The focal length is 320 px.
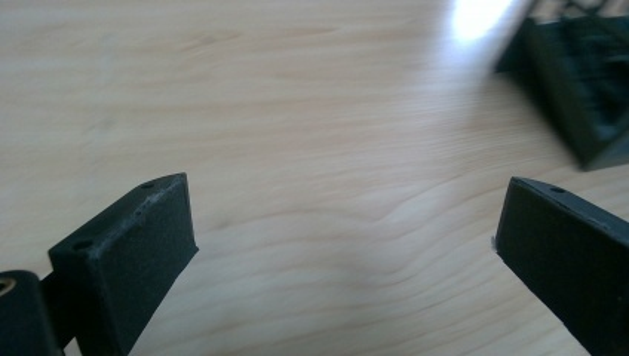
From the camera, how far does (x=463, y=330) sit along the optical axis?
124 mm

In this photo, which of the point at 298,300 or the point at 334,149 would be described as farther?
the point at 334,149

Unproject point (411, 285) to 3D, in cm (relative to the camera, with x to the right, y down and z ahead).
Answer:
(4.0, 4.4, 13.2)

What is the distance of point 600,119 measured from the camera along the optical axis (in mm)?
172

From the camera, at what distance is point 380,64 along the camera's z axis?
22.6 cm

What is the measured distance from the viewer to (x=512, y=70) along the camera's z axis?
23.6 centimetres

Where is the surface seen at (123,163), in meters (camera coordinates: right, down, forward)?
(-0.090, -0.007, 0.152)

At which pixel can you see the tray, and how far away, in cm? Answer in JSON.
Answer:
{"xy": [579, 89], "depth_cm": 18.0}

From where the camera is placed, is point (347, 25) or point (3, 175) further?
point (347, 25)

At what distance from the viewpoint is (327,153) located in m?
0.170

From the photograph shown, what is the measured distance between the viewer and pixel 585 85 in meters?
0.181

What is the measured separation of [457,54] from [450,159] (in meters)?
0.114

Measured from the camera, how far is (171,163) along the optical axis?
0.507ft

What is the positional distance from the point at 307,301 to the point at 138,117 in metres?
0.130

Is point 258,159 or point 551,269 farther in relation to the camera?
point 258,159

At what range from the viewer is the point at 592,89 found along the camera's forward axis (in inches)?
7.05

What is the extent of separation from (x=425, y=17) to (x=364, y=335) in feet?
0.869
